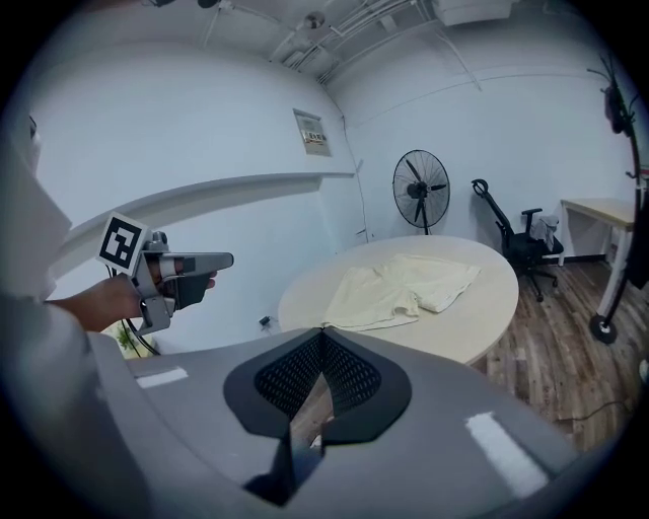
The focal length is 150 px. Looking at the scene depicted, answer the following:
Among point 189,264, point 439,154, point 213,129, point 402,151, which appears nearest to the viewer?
point 189,264

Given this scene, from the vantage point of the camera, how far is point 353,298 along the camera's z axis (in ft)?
1.629

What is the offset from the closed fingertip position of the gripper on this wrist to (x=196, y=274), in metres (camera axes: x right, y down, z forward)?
(-0.165, -0.024, 0.061)

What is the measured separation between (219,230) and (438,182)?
2017 millimetres

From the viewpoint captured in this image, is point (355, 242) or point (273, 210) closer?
point (273, 210)

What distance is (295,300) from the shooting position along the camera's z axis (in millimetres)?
610

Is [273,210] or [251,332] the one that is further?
[273,210]

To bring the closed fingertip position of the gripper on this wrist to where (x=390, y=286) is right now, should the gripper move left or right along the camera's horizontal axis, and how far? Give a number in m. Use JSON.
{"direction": "right", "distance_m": 0.230}

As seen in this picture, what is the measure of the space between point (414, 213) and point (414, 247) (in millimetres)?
791

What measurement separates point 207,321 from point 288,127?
67.43 inches

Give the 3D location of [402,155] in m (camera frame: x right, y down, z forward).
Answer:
(0.921, -1.170, 1.549)

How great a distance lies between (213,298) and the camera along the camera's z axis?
852 mm

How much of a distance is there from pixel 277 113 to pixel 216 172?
872mm

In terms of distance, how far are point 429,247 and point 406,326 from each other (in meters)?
0.547

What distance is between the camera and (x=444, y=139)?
1.184m

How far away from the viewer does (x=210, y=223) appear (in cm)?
85.9

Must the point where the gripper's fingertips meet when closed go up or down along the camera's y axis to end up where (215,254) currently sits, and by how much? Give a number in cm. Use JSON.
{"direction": "up", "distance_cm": 5.0}

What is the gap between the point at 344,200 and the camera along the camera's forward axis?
5.947 ft

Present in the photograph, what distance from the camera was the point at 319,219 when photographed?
63.77 inches

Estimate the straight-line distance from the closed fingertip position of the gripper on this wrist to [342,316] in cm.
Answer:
34.7

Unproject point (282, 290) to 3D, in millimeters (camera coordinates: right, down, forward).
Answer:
(-366, 320, 1254)

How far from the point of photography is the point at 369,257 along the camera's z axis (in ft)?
2.693

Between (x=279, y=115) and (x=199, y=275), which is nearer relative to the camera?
(x=199, y=275)

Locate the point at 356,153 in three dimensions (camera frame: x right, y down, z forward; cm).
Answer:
(42.1, -135.2, 185.3)

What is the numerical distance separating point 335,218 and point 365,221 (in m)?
0.591

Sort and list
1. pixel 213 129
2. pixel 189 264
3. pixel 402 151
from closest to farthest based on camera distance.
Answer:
pixel 189 264 < pixel 213 129 < pixel 402 151

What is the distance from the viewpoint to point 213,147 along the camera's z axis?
0.742 meters
